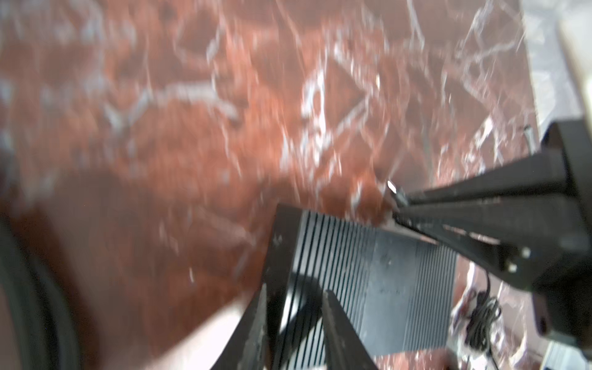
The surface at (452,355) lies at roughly 200 mm from the camera.
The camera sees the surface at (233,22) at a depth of 105 mm.
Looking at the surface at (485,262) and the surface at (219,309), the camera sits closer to the surface at (219,309).
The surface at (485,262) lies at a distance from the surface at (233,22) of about 196 mm.
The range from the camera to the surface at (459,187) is 124 mm.
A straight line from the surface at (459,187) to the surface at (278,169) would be 109 mm long.
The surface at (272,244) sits 108 mm from the camera.
